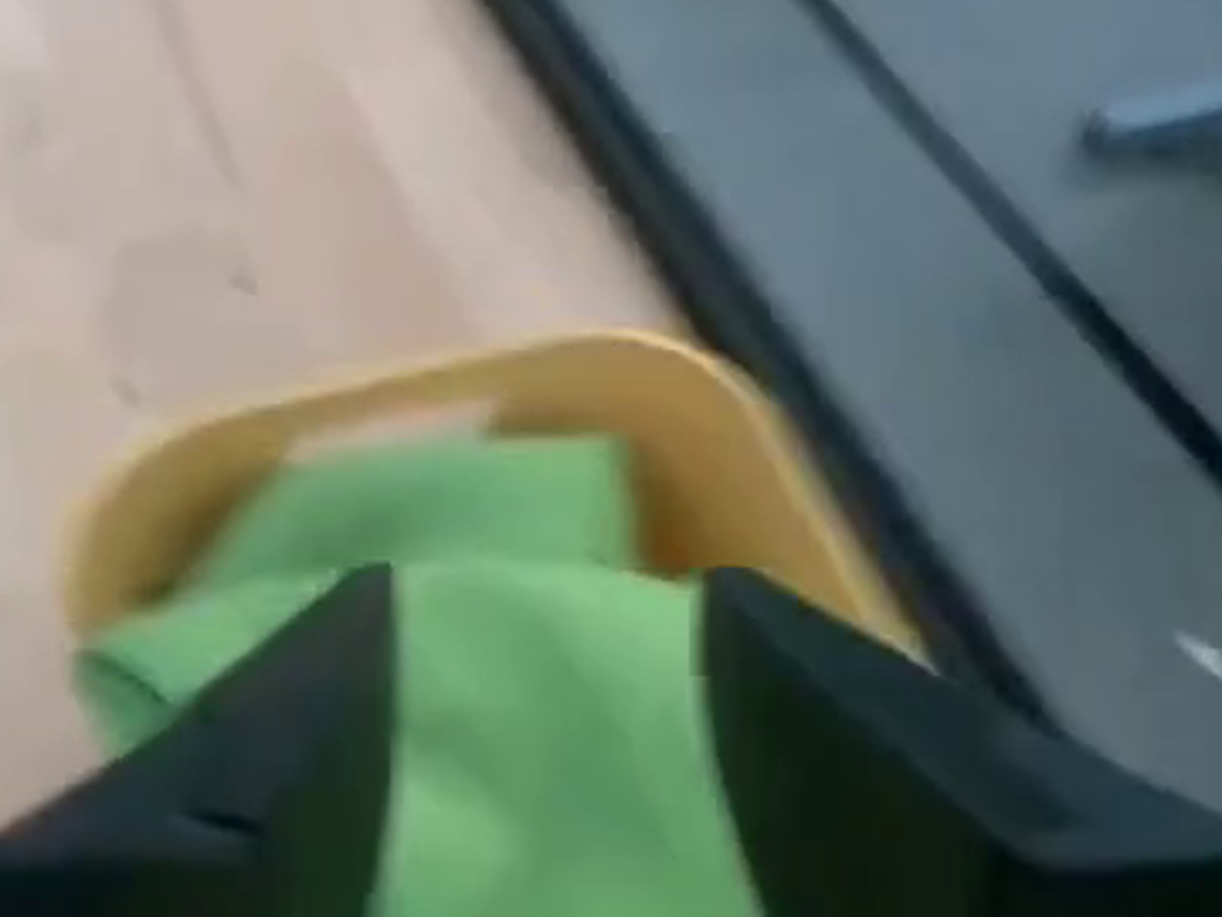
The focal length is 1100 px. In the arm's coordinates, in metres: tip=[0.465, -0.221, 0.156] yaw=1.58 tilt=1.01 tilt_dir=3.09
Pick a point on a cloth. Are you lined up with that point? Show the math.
Cloth: at (568, 915)
Going straight down, the gripper lands at: (475, 840)
Error right in the picture ≈ 0.014 m
Error up in the picture ≈ -0.010 m
Picture right, in the arm's axes = (cos(yaw), sin(yaw)) = (cos(1.58), sin(1.58)) = (-0.009, 1.000)
Picture up, in the arm's axes = (-sin(yaw), cos(yaw)) = (-1.000, -0.009)
Move = error right × picture right + error up × picture up = 0.014 × (-0.009, 1.000) + (-0.010) × (-1.000, -0.009) = (0.010, 0.014) m
New position = tip + move = (0.465, -0.221) + (0.010, 0.014) = (0.475, -0.207) m
Length of the move = √(0.010² + 0.014²) = 0.017 m
Lined up (within 0.02 m)? 0.017 < 0.02, so yes
